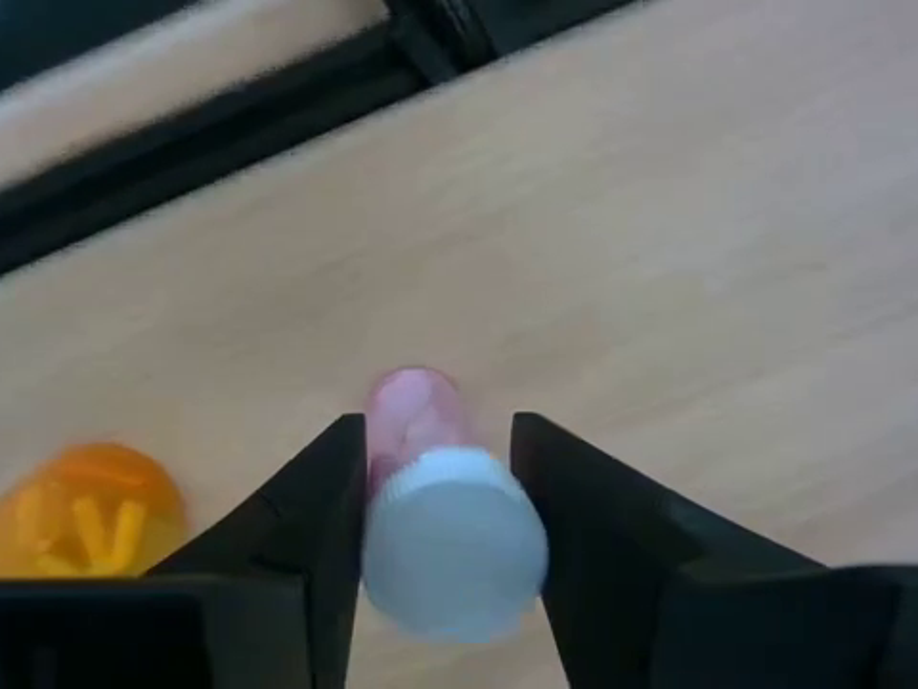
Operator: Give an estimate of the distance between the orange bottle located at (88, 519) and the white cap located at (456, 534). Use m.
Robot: roughly 0.092 m
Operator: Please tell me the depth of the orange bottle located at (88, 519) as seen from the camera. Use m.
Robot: I'd estimate 0.135 m.
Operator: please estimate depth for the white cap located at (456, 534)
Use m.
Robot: 0.083 m, roughly.
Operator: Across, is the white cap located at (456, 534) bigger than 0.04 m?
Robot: no
